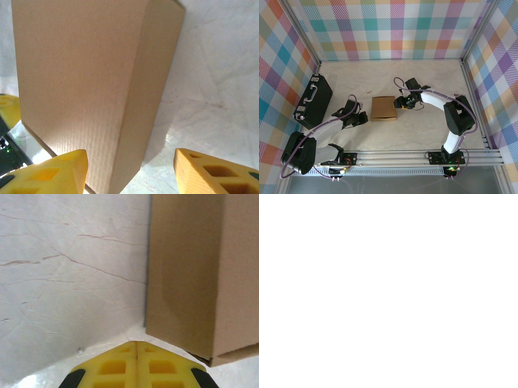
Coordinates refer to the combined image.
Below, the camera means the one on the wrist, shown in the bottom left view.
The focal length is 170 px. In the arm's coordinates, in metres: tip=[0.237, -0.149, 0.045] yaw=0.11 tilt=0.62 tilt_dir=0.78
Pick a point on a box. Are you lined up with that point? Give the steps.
Box: at (202, 264)
Where the gripper would land if lowered vertically: (116, 334)
Offset right in the picture ~ 0.028 m
Offset up in the picture ~ 0.046 m
Picture right, in the arm's axes = (cos(yaw), sin(yaw)) = (cos(0.11), sin(0.11)) = (0.994, 0.110)
Picture up, in the arm's axes = (-sin(yaw), cos(yaw)) = (-0.110, 0.994)
Move = offset right * picture right + offset up * picture up = 0.028 * (0.994, 0.110) + 0.046 * (-0.110, 0.994) = (0.023, 0.049) m
Target = tip + move = (0.237, -0.149) + (0.023, 0.049) = (0.260, -0.100) m
Distance to move = sqrt(0.023**2 + 0.049**2) = 0.054 m
Lined up (within 0.02 m)? 0.054 >= 0.02, so no
